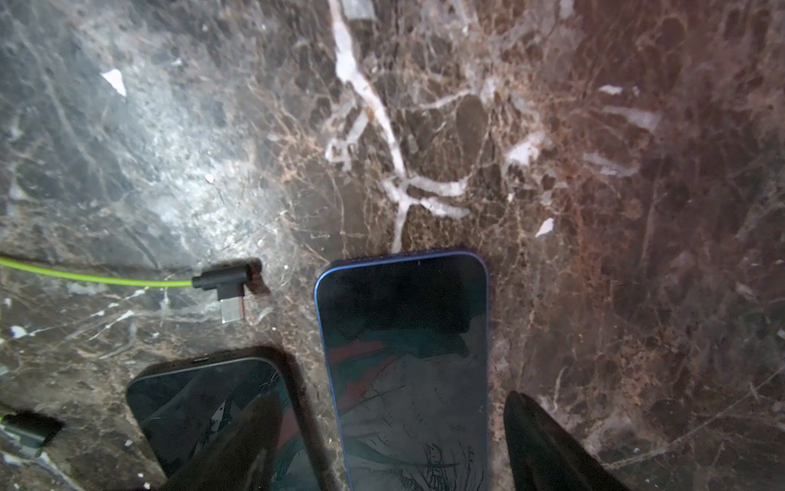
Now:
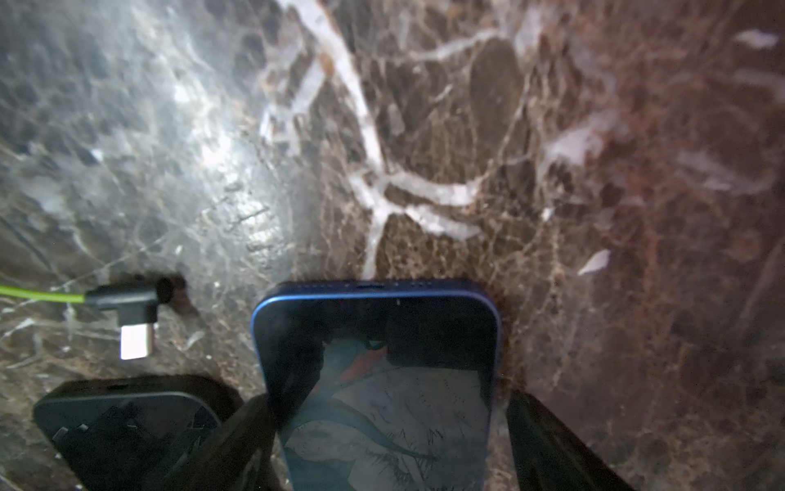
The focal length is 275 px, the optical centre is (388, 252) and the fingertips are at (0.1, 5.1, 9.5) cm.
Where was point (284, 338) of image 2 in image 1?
[338, 300]
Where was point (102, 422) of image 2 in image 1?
[183, 392]
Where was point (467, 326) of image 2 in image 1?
[467, 277]
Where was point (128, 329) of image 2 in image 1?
[224, 302]
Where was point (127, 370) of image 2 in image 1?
[204, 349]
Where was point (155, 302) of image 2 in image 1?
[244, 280]
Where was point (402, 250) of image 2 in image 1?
[419, 229]
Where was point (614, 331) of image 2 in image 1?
[564, 275]
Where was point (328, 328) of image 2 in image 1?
[369, 288]
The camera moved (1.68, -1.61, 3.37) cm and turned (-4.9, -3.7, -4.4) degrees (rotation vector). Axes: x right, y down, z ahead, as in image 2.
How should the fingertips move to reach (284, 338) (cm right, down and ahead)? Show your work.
Same point in image 1: (338, 300)
Lens distortion: small
With the camera's turn undone = (338, 300) rotated by (4.9, 3.7, 4.4) degrees = (354, 273)
Parallax in x = 354 - 284 = 70 px
Pixels from centre = 354 - 388 = -34 px
Depth = (focal length × move right - pixels from centre × move ahead) / parallax = (275 × 1.68 - (-34) × 3.37) / 70 = (462 - (-114.58)) / 70 = 576.58 / 70 = 8.2 cm
Right of the camera ≈ -3.1 cm
Down from the camera ≈ 2.4 cm
From the fingertips = (right, down, depth) - fingertips = (-3.1, 2.4, 8.2) - (0.1, 5.1, 9.5) = (-3.2, -2.7, -1.3) cm
Would the fingertips close on that exact spot? no
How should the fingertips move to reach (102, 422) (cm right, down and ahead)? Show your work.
Same point in image 1: (183, 392)
Lens distortion: small
With the camera's turn undone = (183, 392) rotated by (4.9, 3.7, 4.4) degrees = (208, 344)
Parallax in x = 208 - 102 = 106 px
Pixels from centre = 208 - 388 = -180 px
Depth = (focal length × move right - pixels from centre × move ahead) / parallax = (275 × 1.68 - (-180) × 3.37) / 106 = (462 - (-606.6)) / 106 = 1068.6 / 106 = 10.1 cm
Right of the camera ≈ -10.6 cm
Down from the camera ≈ 5.8 cm
From the fingertips = (right, down, depth) - fingertips = (-10.6, 5.8, 10.1) - (0.1, 5.1, 9.5) = (-10.7, 0.7, 0.6) cm
Would the fingertips close on that exact spot? no
